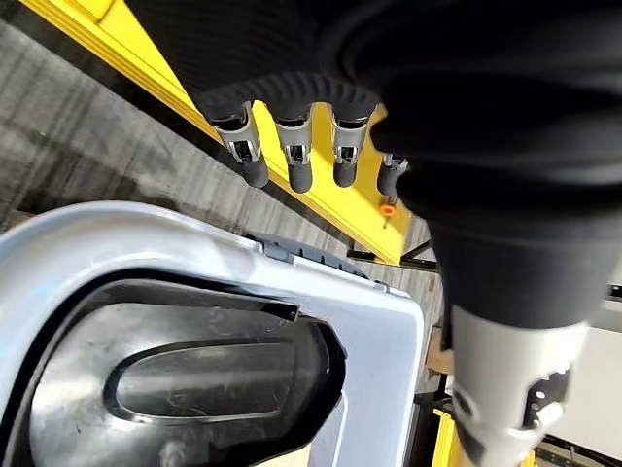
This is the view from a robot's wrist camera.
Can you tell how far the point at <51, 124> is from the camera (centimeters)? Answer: Around 52.5 cm
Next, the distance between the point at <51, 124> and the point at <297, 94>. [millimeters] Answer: Around 660 mm
